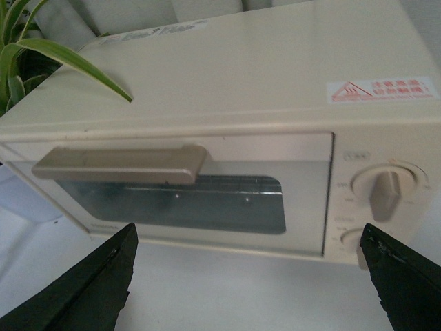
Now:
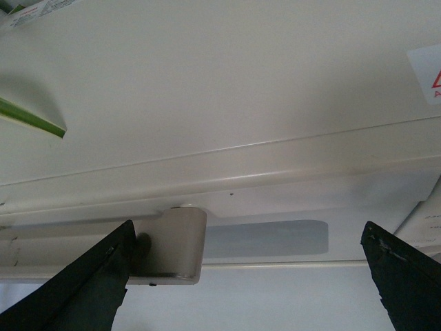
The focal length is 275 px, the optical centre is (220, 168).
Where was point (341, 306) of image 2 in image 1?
[295, 298]
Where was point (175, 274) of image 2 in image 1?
[182, 171]
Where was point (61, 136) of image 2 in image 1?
[130, 102]
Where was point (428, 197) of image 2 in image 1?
[330, 158]
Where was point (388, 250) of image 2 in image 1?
on the gripper
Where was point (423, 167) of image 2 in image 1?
[319, 130]
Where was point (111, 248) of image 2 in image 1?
on the gripper
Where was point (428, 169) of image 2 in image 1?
[322, 132]
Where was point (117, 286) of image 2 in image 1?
on the gripper
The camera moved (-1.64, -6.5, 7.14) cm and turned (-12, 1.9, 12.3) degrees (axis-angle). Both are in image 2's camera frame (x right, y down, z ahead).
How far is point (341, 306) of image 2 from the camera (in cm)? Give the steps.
Match in image 1: (295, 298)
Lens distortion: small
Corrected for the turn = (295, 298) rotated by (12, -1.9, -12.3) degrees = (299, 216)
Parallax in y = 216 − 306 = -90 px
Pixels from centre = 216 − 168 = 48 px
Depth = (focal length × move down − pixels from centre × move ahead) ÷ parallax = (275 × (-6.5) − 48 × 7.14) ÷ (-90) = (-1787.5 − 342.72) ÷ (-90) = -2130.22 ÷ (-90) = 23.7 cm
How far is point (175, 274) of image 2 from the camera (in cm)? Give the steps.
Match in image 1: (182, 171)
Lens distortion: small
Corrected for the turn = (182, 171) rotated by (12, -1.9, -12.3) degrees = (167, 122)
Parallax in y = 122 − 274 = -152 px
Pixels from centre = 122 − 168 = -46 px
Depth = (focal length × move down − pixels from centre × move ahead) ÷ parallax = (275 × (-6.5) − (-46) × 7.14) ÷ (-152) = (-1787.5 − (-328.44)) ÷ (-152) = -1459.06 ÷ (-152) = 9.6 cm
